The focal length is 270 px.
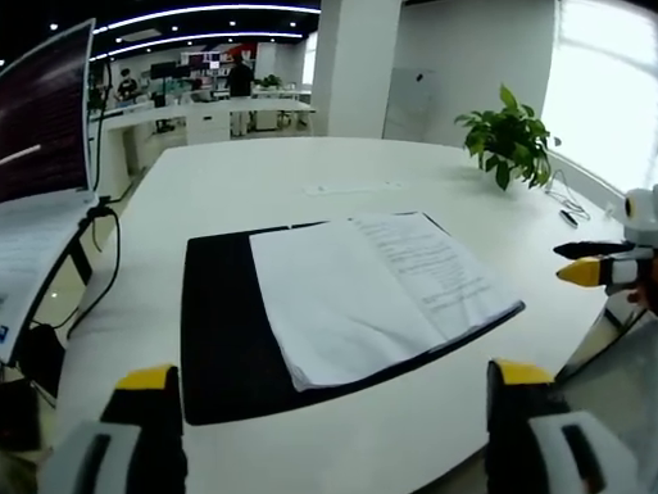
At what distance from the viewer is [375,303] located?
33.6 centimetres

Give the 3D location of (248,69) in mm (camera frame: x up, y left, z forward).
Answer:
(2863, 1327, 3562)

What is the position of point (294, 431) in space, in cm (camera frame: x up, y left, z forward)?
(-16.7, 3.2, 20.2)

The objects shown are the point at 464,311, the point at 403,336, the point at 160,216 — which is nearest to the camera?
the point at 403,336

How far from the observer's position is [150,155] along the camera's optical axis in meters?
2.94

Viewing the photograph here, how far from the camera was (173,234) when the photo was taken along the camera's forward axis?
0.43m

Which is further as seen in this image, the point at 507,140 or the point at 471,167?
the point at 471,167

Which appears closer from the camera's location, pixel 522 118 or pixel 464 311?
pixel 464 311

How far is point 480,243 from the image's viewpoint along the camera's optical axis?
19.79 inches

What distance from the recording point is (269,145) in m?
0.95

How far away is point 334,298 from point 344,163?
1.944 feet

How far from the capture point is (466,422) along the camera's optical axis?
8.15 inches

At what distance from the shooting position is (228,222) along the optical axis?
0.48 metres

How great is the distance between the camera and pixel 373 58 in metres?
2.40

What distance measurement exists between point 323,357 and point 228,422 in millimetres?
122

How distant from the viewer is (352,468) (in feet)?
0.57

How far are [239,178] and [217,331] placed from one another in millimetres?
475

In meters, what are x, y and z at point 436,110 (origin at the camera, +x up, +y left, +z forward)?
(1.634, -1.290, 2.770)

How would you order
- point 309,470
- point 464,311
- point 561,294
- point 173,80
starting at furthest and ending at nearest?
1. point 173,80
2. point 561,294
3. point 464,311
4. point 309,470

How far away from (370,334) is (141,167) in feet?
11.28

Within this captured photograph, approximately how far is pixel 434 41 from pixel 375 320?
3698mm

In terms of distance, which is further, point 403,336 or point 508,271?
point 508,271

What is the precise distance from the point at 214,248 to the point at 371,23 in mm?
2997
